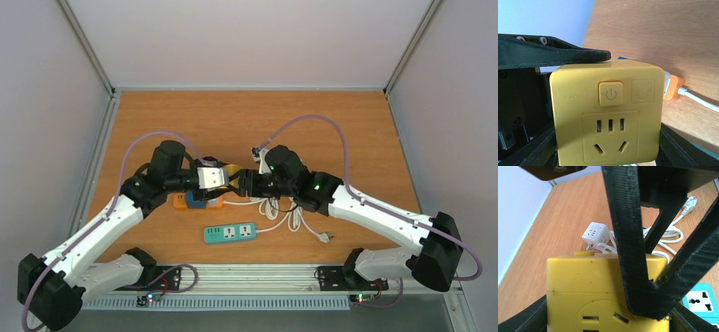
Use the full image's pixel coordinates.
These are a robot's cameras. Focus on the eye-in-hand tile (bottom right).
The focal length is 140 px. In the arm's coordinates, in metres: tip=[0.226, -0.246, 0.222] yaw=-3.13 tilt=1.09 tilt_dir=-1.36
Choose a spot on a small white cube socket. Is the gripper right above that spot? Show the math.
Small white cube socket: at (596, 235)
Spot straight below the gripper: (608, 295)
Offset right in the image: about -0.094 m
Offset up in the image: about 0.203 m
Image right, in the arm's axes = (cos(yaw), sin(yaw)) = (cos(-3.13), sin(-3.13)) = (-1.000, -0.012)
Image up, in the arm's axes = (-sin(yaw), cos(yaw)) = (0.012, -1.000)
Move = offset right * image right + offset up * image up = -0.094 * (-1.000, -0.012) + 0.203 * (0.012, -1.000) = (0.096, -0.202) m
New position = tip + move = (0.226, -0.246) + (0.096, -0.202) = (0.322, -0.448) m
Length of the move = sqrt(0.096^2 + (-0.202)^2) = 0.224 m
Lined up (within 0.02 m)? 0.224 >= 0.02, so no
